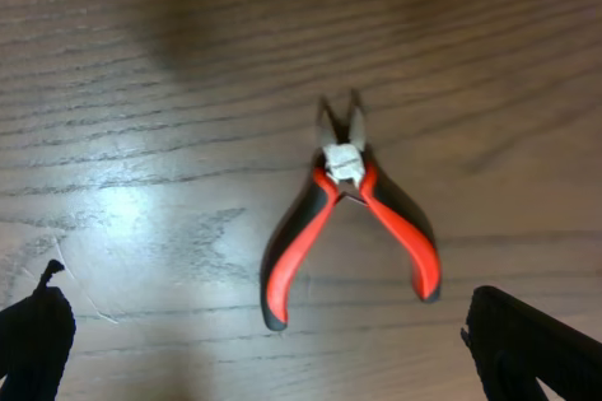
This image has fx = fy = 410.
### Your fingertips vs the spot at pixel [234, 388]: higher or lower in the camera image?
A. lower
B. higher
B

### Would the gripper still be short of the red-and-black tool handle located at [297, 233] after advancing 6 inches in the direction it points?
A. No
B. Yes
A

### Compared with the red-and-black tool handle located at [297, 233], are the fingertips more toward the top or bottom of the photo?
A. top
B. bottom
B

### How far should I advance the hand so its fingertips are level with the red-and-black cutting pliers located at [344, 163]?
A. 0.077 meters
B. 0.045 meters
A

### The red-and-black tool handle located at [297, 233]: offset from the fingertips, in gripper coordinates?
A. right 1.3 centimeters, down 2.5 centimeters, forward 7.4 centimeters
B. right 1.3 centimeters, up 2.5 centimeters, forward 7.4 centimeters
A

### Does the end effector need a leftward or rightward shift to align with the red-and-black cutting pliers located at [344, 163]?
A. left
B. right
B

